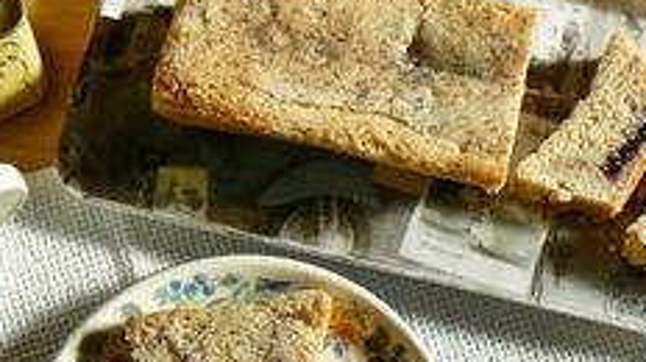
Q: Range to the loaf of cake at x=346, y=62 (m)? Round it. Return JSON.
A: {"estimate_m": 0.92}
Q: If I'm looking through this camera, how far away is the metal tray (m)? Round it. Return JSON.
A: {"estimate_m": 0.93}
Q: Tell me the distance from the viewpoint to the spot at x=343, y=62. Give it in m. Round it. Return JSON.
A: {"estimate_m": 0.92}
